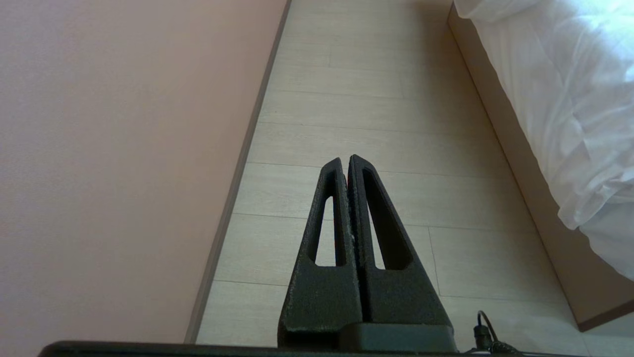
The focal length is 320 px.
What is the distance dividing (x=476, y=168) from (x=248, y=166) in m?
0.727

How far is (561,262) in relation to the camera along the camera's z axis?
0.791 meters

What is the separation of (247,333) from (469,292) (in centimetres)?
53.5

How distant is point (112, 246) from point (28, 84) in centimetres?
21.4

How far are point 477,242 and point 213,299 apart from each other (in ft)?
2.279

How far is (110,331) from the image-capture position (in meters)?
0.422

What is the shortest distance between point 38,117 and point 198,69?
0.387m

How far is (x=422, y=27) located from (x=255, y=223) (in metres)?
1.343

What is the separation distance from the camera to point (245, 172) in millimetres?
995

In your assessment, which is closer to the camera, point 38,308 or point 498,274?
point 38,308

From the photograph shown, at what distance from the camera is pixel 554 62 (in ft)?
1.981

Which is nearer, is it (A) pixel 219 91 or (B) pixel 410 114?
(A) pixel 219 91

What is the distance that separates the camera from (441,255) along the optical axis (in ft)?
2.763

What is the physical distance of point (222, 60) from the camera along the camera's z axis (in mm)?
770

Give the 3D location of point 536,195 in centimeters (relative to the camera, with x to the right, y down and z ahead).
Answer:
(60.7, 3.4, 89.3)

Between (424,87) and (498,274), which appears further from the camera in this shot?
(424,87)

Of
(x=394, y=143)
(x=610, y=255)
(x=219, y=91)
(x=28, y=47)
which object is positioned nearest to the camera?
(x=28, y=47)

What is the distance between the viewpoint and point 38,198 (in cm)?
30.3

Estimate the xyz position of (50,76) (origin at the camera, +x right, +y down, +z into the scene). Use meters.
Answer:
(-0.258, -0.102, 0.307)

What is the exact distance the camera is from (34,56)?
290mm

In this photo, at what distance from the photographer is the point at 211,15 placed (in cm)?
68.5

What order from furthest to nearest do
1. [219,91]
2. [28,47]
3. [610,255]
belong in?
[219,91], [610,255], [28,47]

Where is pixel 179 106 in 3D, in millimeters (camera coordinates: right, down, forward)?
(-249, -137, 575)
